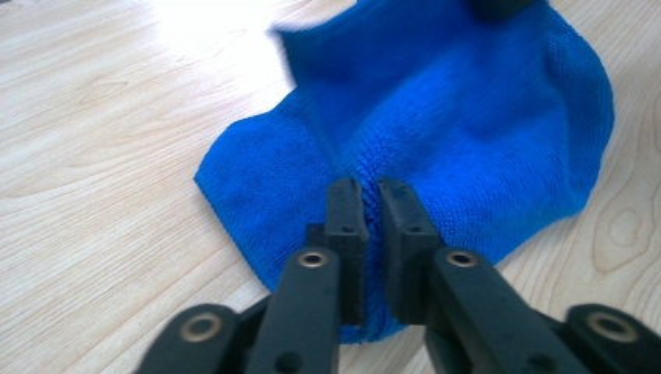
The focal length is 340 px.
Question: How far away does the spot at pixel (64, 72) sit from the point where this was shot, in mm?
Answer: 238

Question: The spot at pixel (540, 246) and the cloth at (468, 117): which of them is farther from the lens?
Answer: spot at pixel (540, 246)

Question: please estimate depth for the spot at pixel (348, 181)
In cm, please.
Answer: 9.9

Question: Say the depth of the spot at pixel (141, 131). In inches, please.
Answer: 8.0

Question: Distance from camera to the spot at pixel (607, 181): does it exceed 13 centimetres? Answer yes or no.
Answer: yes

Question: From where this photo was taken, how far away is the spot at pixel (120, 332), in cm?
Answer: 13.5

